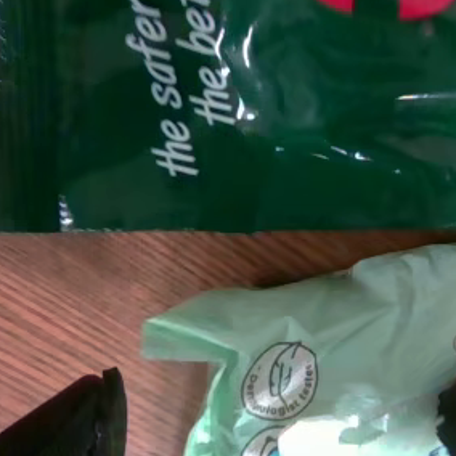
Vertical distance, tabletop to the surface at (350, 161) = 0.015 meters.
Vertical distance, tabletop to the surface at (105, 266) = 0.000 meters.
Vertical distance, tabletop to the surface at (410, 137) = 0.016 meters.
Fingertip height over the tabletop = 0.027 meters.
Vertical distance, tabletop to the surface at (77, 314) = 0.000 meters.
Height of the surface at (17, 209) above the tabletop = 0.015 meters.
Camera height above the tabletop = 0.110 meters.
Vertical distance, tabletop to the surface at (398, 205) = 0.015 meters.
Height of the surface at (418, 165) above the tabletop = 0.016 meters.
